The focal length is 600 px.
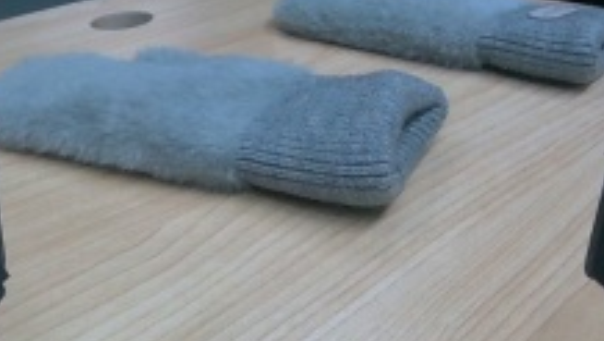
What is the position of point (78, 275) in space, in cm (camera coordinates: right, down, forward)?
(-7.7, 3.6, 20.2)

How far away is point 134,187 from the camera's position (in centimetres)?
25.2

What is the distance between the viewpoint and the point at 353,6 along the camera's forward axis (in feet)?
1.272

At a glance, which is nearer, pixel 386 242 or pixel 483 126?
pixel 386 242

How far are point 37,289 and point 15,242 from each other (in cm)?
3.1

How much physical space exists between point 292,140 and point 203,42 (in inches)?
8.08

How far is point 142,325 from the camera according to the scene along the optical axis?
0.183 m

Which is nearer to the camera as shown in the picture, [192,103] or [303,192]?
[303,192]

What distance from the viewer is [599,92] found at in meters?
0.325

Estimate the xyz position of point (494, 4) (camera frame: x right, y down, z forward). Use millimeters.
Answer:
(113, -98, 363)

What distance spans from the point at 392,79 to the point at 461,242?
0.243ft

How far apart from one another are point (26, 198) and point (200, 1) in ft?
1.021

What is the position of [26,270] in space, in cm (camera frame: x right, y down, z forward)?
(-9.7, 3.5, 20.4)

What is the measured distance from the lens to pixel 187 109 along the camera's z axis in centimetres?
25.8

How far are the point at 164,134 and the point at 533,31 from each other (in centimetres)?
20.8

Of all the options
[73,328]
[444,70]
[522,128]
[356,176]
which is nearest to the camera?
[73,328]

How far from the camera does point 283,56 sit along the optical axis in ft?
1.251

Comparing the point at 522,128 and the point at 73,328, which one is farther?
the point at 522,128

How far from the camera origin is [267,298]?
0.194 m

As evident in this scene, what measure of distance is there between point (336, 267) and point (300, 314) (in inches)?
0.98

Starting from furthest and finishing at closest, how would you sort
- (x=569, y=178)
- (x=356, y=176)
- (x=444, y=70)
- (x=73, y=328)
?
(x=444, y=70) → (x=569, y=178) → (x=356, y=176) → (x=73, y=328)

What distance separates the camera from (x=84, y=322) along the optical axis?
18.4cm

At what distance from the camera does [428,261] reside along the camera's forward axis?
0.688ft
